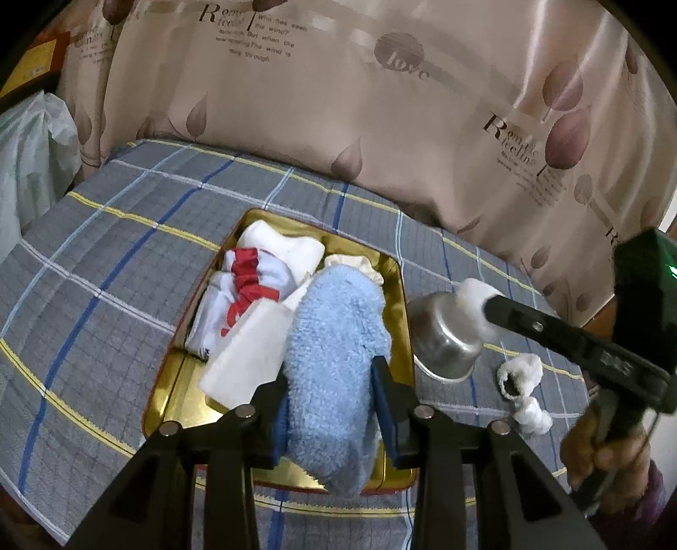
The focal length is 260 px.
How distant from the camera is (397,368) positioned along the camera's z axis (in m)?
0.215

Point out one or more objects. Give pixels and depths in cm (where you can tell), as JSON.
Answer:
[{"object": "white sock", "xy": [275, 246], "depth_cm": 24.6}, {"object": "white-and-red cloth", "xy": [241, 292], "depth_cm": 20.6}, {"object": "cream cloth", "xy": [351, 262]}, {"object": "plaid bed cover", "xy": [105, 262]}, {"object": "fluffy blue sock", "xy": [334, 360], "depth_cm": 10.4}, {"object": "printed beige curtain", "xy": [381, 127], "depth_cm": 36.5}]

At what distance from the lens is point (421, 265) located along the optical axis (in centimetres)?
39.9

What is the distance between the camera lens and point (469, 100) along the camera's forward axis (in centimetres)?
30.4

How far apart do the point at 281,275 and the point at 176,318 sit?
10.3 centimetres

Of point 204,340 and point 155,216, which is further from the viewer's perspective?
point 155,216

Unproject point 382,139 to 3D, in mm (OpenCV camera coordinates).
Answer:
(83, -257, 381)

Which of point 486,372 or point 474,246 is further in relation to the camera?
point 474,246

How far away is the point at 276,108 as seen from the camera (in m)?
0.336

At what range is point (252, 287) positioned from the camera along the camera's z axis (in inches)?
8.23

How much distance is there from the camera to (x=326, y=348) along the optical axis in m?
0.105

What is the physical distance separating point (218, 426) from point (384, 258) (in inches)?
9.89

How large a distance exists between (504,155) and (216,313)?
0.490 meters

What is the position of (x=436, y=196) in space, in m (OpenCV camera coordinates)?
(0.193, -0.179, 0.439)

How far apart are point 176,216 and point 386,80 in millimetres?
366

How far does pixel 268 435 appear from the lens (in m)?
0.070

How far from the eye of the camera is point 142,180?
28.1 centimetres

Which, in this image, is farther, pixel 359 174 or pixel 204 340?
pixel 359 174
